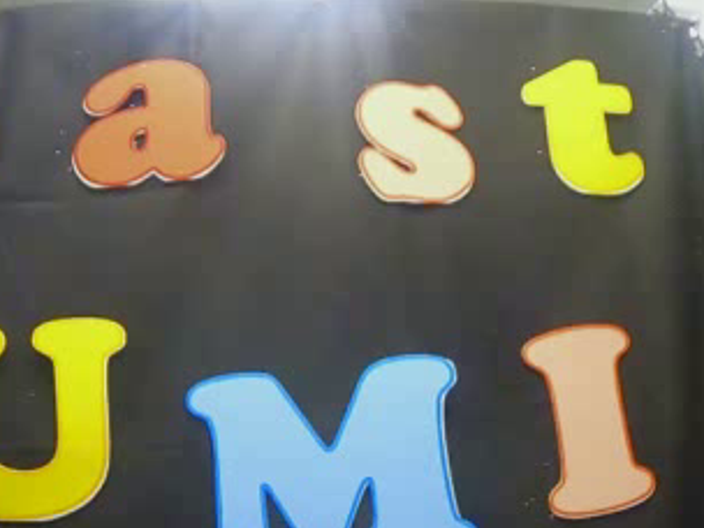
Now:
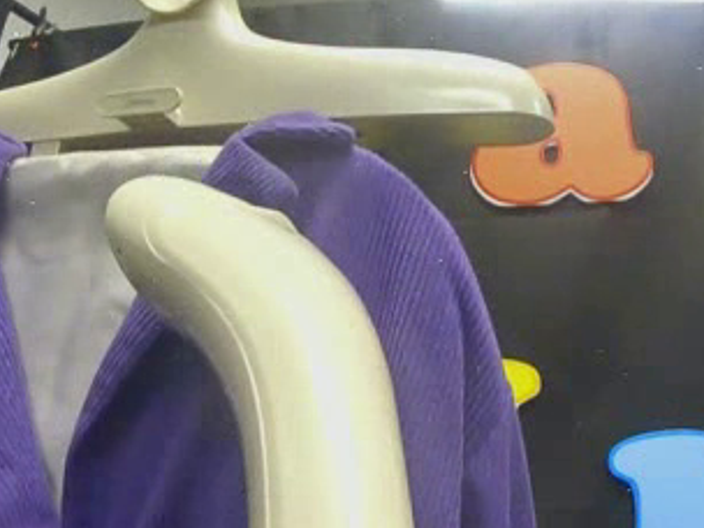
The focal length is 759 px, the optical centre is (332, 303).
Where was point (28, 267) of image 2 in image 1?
out of view
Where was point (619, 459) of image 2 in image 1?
[196, 400]
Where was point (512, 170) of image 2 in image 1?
[106, 156]
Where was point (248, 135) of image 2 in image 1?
out of view
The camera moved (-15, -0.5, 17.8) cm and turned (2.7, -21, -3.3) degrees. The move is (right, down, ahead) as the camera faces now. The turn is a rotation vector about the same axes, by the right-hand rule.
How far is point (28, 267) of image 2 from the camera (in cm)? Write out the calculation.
Match in image 1: out of view, so can't triangulate
Depth ≈ 34.3 cm
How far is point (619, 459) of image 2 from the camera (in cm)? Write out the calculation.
Match in image 1: (196, 400)
Lens distortion: too large to triangulate
Depth ≈ 76.5 cm
